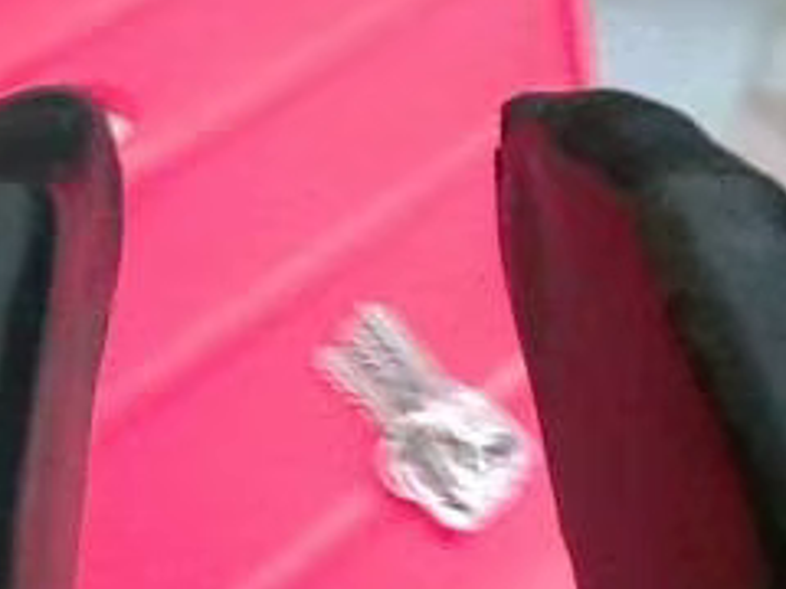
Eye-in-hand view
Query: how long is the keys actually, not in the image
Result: 4.2 centimetres
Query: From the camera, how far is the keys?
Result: 23.4 centimetres
